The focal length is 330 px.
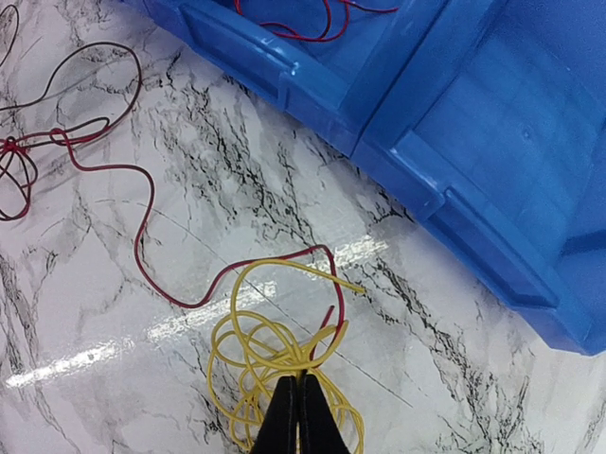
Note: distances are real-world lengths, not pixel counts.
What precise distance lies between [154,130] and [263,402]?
0.164 m

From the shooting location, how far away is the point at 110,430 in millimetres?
143

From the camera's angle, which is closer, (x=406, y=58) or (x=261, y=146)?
(x=406, y=58)

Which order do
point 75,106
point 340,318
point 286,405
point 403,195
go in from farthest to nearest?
point 75,106
point 340,318
point 403,195
point 286,405

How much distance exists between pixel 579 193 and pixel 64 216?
343 millimetres

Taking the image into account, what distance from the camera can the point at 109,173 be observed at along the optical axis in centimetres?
17.3

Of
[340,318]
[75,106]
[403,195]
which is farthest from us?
[75,106]

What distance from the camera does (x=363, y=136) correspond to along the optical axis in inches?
4.79

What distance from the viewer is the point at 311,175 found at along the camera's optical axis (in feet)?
0.566

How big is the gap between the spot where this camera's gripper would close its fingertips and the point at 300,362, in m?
0.057

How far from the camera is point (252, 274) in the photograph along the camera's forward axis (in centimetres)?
16.2

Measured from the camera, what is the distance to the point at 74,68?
18.9cm

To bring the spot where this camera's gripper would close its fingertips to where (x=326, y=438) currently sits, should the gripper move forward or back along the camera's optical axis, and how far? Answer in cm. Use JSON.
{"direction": "back", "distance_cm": 3.3}

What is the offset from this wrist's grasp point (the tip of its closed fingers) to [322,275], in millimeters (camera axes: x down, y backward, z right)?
(-26, -69, 13)

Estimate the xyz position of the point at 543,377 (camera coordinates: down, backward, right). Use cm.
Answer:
(9.8, -15.0, 15.9)

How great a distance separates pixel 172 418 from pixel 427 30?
207mm

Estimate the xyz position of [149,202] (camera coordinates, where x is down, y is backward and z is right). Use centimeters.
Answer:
(-1.2, -16.9, -8.1)

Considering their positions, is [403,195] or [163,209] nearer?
[403,195]

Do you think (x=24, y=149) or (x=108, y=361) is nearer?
(x=108, y=361)

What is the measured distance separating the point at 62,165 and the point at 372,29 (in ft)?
0.736

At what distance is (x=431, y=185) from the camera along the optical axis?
11.4 centimetres

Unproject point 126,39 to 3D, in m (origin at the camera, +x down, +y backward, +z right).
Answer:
(-0.138, -0.193, -0.125)

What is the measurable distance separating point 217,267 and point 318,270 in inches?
2.03

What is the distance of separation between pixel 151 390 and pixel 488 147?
9.52 inches

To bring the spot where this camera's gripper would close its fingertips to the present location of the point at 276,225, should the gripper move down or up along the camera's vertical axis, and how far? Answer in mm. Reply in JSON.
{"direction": "up", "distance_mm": 51}

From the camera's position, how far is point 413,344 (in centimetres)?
15.6

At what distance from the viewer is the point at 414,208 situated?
0.137 m
